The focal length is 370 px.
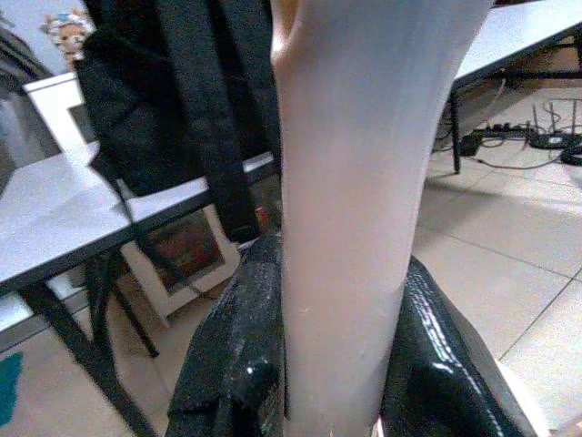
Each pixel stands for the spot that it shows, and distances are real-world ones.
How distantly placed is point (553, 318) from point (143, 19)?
1063mm

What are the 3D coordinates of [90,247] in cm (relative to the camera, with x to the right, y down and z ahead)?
(-22.8, 2.9, 41.3)

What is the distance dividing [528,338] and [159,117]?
3.104 feet

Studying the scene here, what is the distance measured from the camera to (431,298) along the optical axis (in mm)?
62

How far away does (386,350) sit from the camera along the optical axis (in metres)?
0.063

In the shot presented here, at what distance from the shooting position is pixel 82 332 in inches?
18.98

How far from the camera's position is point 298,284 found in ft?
0.204

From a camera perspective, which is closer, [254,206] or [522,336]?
[254,206]

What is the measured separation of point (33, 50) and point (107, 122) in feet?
3.212

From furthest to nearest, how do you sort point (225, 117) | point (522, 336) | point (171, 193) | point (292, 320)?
point (522, 336) > point (171, 193) > point (225, 117) > point (292, 320)

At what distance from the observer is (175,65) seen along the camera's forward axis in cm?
32.7

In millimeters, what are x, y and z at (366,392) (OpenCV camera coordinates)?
(13, 30, 65)

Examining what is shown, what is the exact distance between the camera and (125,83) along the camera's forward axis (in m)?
0.416

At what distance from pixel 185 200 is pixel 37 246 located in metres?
0.182

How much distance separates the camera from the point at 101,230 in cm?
42.9

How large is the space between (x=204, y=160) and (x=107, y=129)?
153mm

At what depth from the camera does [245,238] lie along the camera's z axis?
422mm

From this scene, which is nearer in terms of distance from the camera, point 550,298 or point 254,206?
point 254,206

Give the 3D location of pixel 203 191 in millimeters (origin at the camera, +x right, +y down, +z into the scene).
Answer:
(-112, -36, 455)

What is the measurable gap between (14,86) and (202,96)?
104.0cm

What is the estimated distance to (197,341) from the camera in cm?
6.2

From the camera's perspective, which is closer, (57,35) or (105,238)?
(105,238)

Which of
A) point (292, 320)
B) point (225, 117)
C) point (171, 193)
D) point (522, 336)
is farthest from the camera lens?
point (522, 336)
